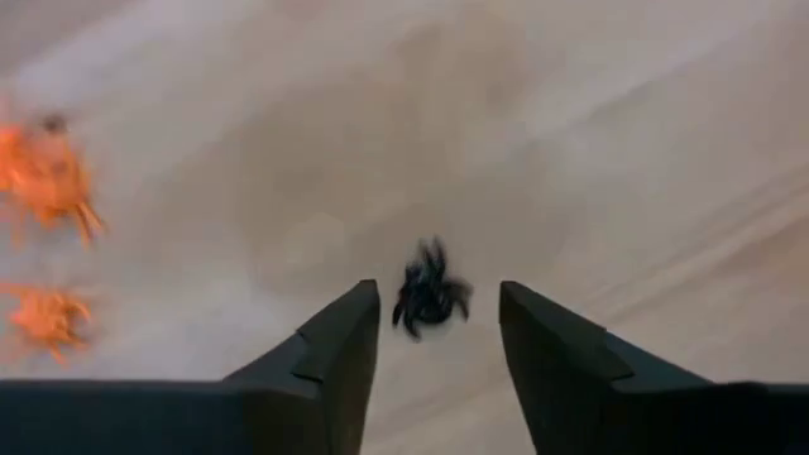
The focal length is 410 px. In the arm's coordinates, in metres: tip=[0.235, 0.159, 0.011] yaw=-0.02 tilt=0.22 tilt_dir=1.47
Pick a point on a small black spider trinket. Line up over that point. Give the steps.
Small black spider trinket: at (429, 301)
Going straight down, the gripper lands at: (438, 283)
Gap right in the image ≈ -0.003 m
Gap up in the image ≈ -0.006 m
Image right, in the arm's axes = (cos(yaw), sin(yaw)) = (cos(-0.02), sin(-0.02)) = (1.000, -0.020)
Image up, in the arm's axes = (-sin(yaw), cos(yaw)) = (0.020, 1.000)
Move = gap right × image right + gap up × image up = -0.003 × (1.000, -0.020) + (-0.006) × (0.020, 1.000) = (-0.003, -0.006) m
New position = tip + move = (0.235, 0.159) + (-0.003, -0.006) = (0.232, 0.153) m
Length of the move = √((-0.003)² + (-0.006)²) = 0.007 m
Lined up to begin with (within 0.02 m)? 0.007 < 0.02, so yes
